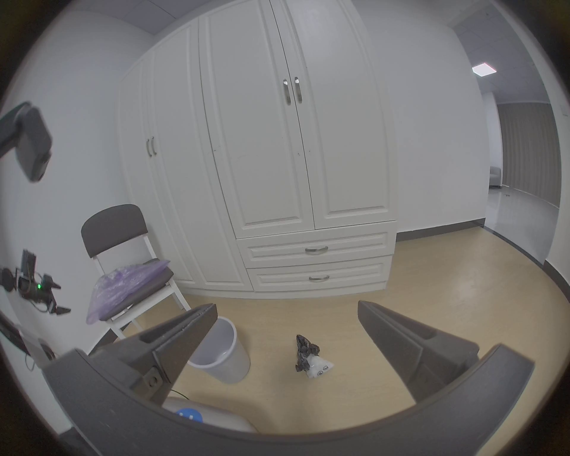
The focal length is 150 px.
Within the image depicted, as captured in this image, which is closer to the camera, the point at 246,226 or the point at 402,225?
the point at 246,226

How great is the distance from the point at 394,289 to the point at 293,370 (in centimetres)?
71.5

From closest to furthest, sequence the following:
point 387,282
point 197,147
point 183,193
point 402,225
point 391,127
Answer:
point 391,127 → point 197,147 → point 183,193 → point 387,282 → point 402,225

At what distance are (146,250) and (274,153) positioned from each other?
1.322 meters

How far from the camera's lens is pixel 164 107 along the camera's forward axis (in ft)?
1.763

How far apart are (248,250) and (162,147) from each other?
2.402 ft

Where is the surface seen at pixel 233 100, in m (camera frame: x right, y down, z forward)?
(-0.217, -0.545, 0.519)

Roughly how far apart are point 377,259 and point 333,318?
14.97 inches

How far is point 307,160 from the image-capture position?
23.20 inches

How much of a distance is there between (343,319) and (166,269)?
2.950 ft

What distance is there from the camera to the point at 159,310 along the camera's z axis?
0.895 metres

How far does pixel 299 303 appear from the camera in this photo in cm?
85.5

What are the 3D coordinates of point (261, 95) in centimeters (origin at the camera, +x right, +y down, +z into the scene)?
(-9.6, -54.2, 50.4)

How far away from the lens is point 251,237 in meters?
0.754

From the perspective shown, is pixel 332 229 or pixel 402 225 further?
pixel 402 225

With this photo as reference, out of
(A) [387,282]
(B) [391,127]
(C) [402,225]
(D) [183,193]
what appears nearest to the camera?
(B) [391,127]

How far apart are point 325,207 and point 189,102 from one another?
0.820 meters

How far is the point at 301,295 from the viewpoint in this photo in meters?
0.878

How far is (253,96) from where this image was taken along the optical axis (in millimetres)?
507

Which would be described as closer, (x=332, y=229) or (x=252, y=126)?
(x=252, y=126)

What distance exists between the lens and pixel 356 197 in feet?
2.024

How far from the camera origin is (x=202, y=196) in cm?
70.4

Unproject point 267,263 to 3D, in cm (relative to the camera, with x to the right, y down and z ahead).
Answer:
(-9.3, 18.4, 80.2)
